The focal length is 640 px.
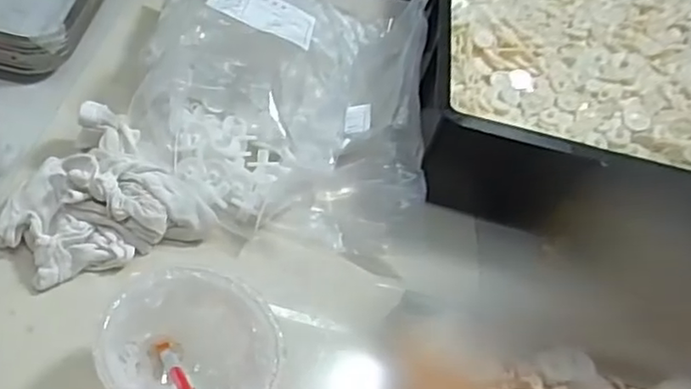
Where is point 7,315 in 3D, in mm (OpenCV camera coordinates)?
(-239, 86, 409)

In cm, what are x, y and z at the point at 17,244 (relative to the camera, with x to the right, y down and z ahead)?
(-24.8, 3.8, 44.0)

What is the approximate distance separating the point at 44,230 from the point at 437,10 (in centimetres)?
43.4

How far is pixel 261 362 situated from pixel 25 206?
22.1 centimetres

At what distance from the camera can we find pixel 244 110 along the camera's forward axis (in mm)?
587

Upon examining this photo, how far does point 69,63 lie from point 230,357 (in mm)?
379

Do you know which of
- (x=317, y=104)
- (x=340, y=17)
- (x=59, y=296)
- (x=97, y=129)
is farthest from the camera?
(x=340, y=17)

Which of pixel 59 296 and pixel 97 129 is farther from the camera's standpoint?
pixel 97 129

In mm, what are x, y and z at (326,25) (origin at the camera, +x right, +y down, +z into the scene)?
(-24, -166, 644)

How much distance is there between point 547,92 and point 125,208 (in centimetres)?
47.4

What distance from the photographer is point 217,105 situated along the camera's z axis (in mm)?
587

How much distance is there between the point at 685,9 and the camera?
91.6 cm

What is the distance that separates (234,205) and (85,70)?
0.780 feet

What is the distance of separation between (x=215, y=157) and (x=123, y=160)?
0.09 m

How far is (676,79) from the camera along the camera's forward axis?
2.623 feet

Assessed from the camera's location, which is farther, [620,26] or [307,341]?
[620,26]

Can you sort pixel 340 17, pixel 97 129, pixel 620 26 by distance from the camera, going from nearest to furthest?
pixel 97 129 → pixel 340 17 → pixel 620 26

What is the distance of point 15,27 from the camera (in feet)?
1.86

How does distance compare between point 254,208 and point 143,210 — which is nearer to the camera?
point 143,210

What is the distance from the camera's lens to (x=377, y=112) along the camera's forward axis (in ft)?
2.12

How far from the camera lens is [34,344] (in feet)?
1.31

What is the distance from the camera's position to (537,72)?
74.9 cm

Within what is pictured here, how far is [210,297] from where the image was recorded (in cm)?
42.1
